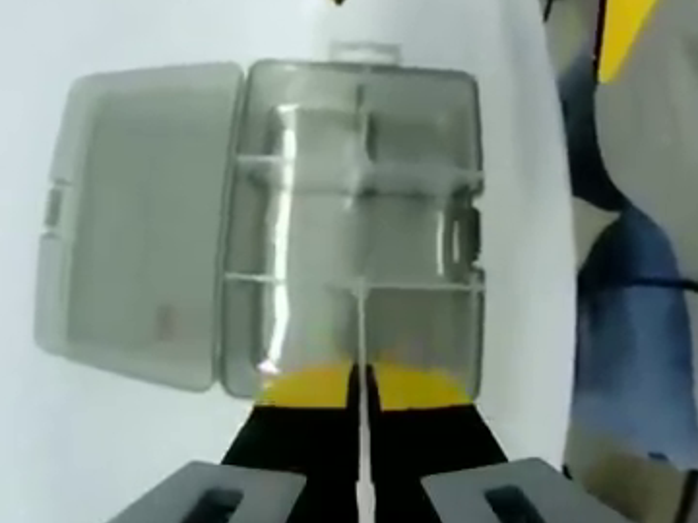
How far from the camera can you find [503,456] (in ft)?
0.231

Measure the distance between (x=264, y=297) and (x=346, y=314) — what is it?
4.5 cm

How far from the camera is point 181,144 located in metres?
0.213

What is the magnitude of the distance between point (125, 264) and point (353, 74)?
161mm

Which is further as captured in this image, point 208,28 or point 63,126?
point 208,28

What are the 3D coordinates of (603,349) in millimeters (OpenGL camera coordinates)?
(209, -83, -292)

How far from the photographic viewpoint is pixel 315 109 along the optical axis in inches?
8.93

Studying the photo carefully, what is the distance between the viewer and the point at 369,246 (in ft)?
0.743

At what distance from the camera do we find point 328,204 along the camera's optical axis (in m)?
0.227

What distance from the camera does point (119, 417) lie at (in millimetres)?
213

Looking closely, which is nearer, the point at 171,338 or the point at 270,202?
the point at 171,338

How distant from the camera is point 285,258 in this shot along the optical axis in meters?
0.224

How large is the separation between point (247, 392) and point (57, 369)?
14.6 centimetres

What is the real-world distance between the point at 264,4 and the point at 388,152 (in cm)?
13.5

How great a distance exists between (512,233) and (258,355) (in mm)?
161

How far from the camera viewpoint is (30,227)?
216mm

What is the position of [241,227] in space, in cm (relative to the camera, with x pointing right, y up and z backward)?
(-5.3, 1.6, -19.9)

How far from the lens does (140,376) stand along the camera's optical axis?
18.3 cm

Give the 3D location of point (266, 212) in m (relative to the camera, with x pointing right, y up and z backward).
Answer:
(-0.046, 0.027, -0.225)

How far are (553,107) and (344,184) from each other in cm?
15.3

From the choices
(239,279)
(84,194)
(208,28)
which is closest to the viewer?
(239,279)

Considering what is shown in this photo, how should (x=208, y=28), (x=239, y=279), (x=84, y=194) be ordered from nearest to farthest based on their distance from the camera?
(x=239, y=279), (x=84, y=194), (x=208, y=28)

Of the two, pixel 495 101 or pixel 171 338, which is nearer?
pixel 171 338
